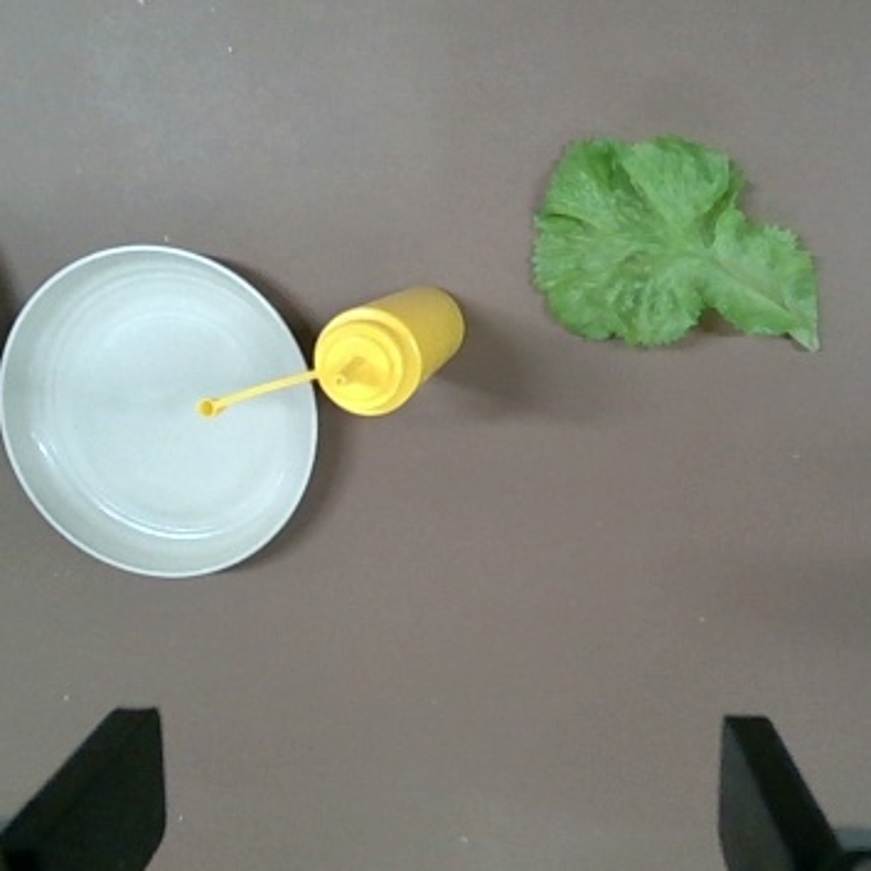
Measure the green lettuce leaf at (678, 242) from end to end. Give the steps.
Actual span ≈ 14.2 cm
Edges: (537, 240), (801, 244)
Span in the image = √((801 − 537)² + (244 − 240)²) = 264 px
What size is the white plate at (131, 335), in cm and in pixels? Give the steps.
Actual span ≈ 19.7 cm
Edges: (157, 247), (157, 574)
Span in the image = 574 − 247 = 327 px
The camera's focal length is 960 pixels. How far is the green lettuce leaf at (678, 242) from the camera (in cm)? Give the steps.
Distance from the camera = focal length × actual span ÷ span in the image = 960 × 14.2 ÷ 264 = 51.6 cm
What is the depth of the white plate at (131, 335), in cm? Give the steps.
Distance from the camera = focal length × actual span ÷ span in the image = 960 × 19.7 ÷ 327 = 57.8 cm
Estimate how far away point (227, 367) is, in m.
0.565
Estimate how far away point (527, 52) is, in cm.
51.9
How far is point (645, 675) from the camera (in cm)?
57.3
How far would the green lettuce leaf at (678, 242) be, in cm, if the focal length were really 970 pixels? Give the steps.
Distance from the camera = focal length × actual span ÷ span in the image = 970 × 14.2 ÷ 264 = 52.2 cm
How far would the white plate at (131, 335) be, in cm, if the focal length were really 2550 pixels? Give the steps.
Distance from the camera = focal length × actual span ÷ span in the image = 2550 × 19.7 ÷ 327 = 153.6 cm
